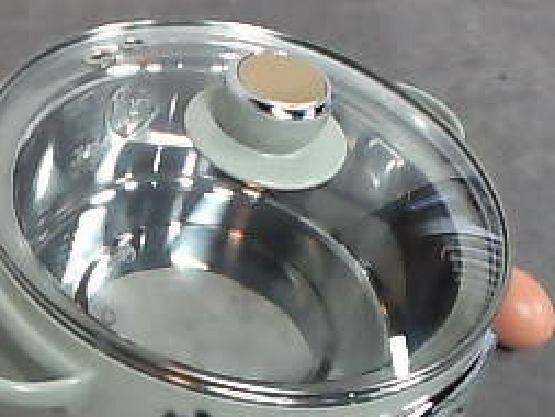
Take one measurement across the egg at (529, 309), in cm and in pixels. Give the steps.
Actual size ~ 3.9 cm
Edges: (516, 348), (539, 284)
Size in pixels = sqrt((539 - 516)**2 + (348 - 284)**2) = 68 px
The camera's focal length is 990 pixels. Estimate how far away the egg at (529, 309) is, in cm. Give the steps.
Depth = focal length * actual size / size in pixels = 990 * 3.9 / 68 = 56.8 cm
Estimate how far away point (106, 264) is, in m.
0.522
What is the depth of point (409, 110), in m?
0.502
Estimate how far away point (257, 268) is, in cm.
53.9
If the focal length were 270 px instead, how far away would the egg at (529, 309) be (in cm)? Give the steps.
Depth = focal length * actual size / size in pixels = 270 * 3.9 / 68 = 15.5 cm
